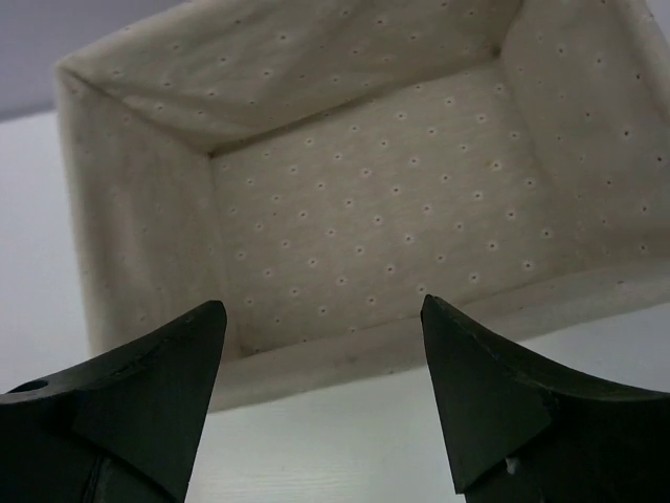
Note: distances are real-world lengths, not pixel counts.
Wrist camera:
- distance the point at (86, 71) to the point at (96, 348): 6.9 in
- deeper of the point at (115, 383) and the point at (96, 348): the point at (96, 348)
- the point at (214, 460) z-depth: 15.9 in
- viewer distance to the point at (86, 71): 10.3 in
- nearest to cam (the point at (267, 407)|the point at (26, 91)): the point at (267, 407)
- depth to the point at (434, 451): 14.4 in
